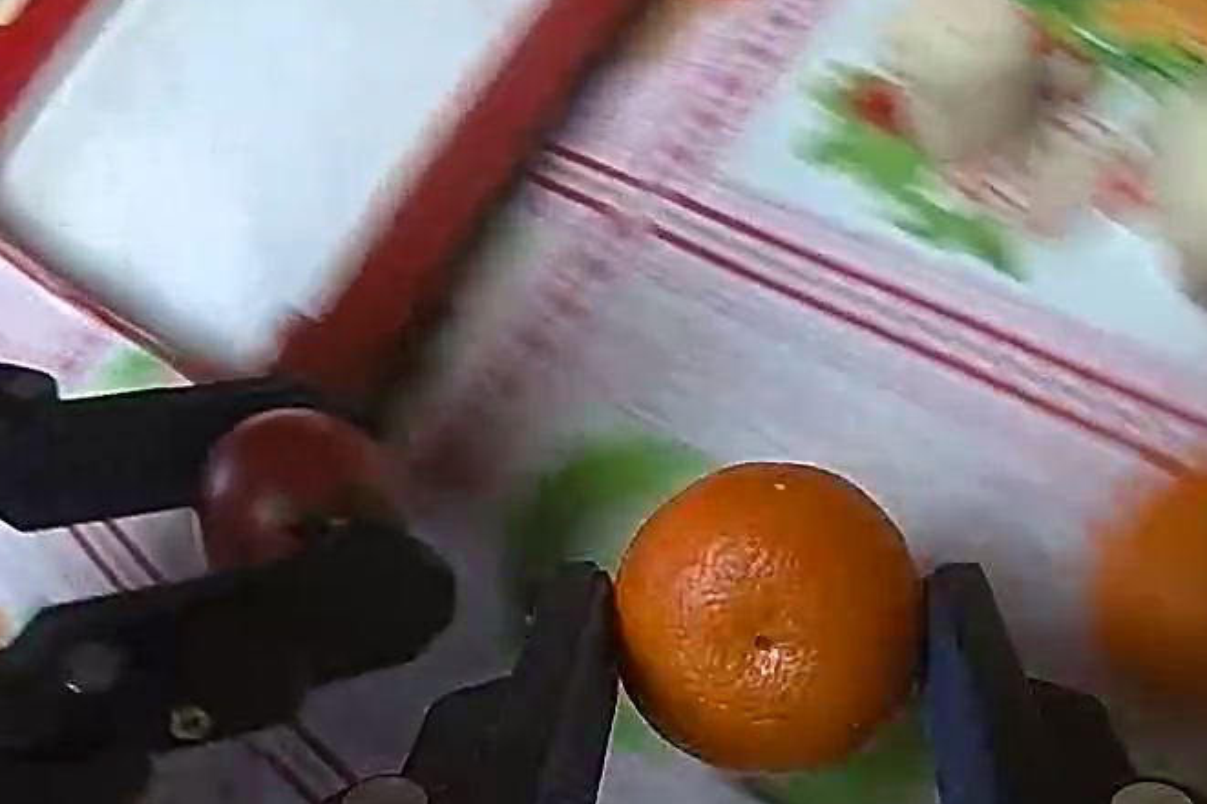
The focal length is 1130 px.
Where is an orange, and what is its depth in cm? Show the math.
Pixel: (764, 591)
Edges: (758, 465), (779, 769)
Apparent span = sqrt((779 - 758)^2 + (769 - 465)^2) = 305 px
Real span ≈ 3.1 cm
Distance = focal length * real span / apparent span = 1130 * 3.1 / 305 = 11.5 cm
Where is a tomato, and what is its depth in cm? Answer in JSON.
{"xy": [287, 468], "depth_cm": 13.2}
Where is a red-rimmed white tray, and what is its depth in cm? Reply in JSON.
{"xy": [287, 72], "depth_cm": 27.1}
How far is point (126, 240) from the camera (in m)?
0.259
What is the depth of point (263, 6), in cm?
29.0
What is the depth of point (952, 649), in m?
0.103
